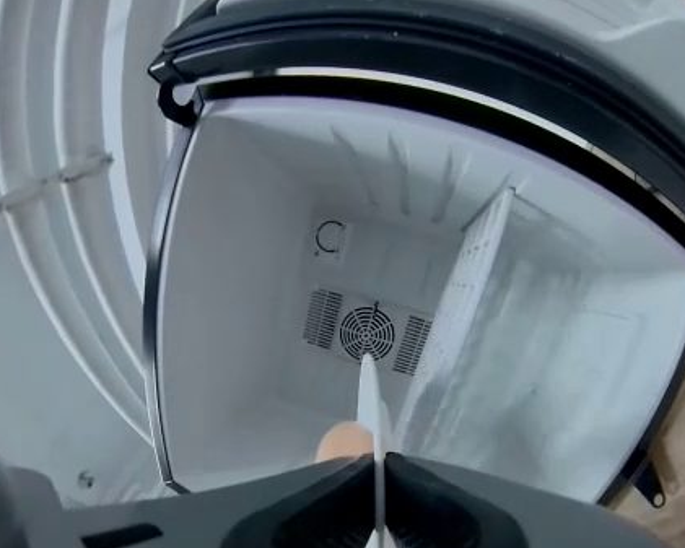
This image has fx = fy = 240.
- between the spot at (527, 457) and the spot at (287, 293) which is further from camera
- the spot at (287, 293)
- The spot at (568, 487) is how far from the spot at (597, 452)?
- 48 mm
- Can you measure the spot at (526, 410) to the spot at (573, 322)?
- 137 mm
